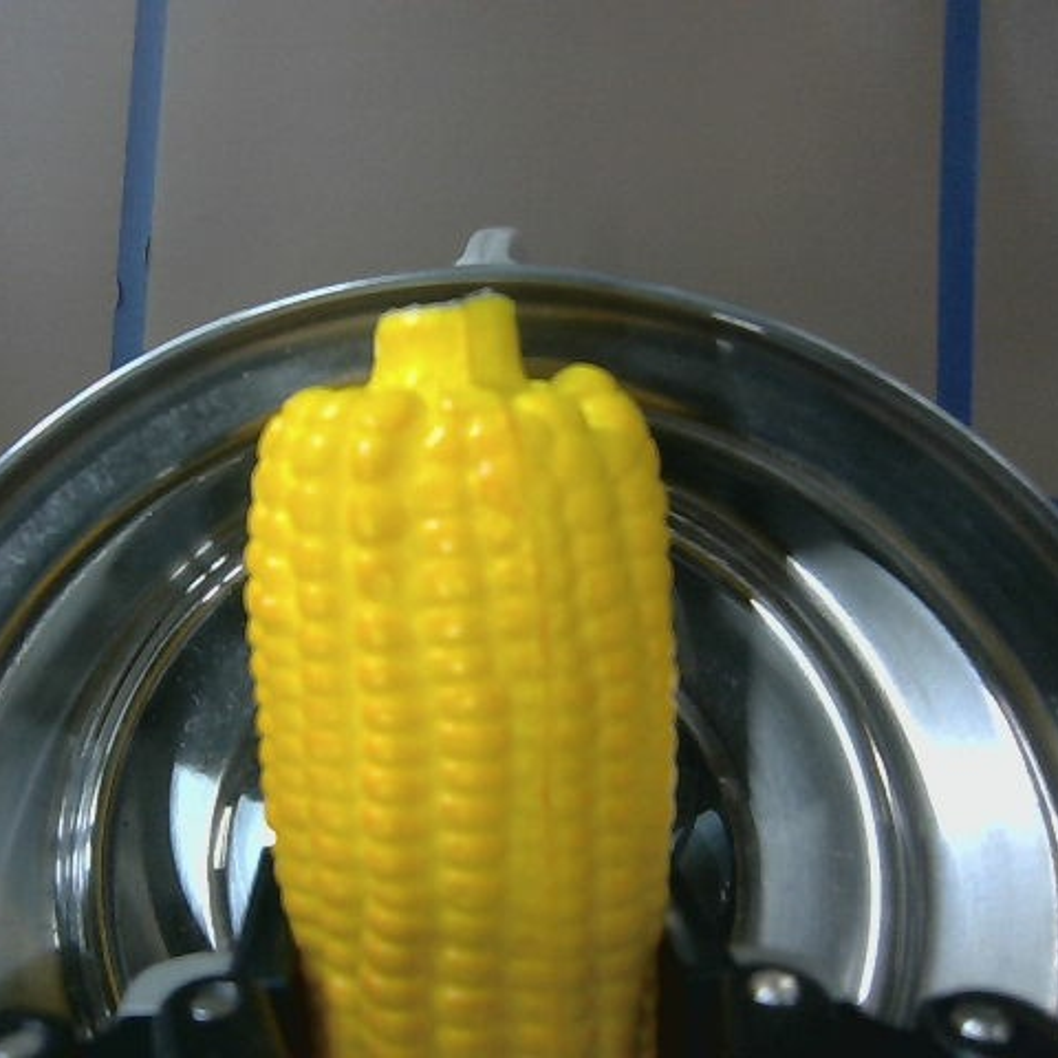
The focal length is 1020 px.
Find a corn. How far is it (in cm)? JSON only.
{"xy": [457, 556], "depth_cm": 12.1}
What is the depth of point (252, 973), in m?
0.119
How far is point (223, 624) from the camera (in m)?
0.245
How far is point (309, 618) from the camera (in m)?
0.128
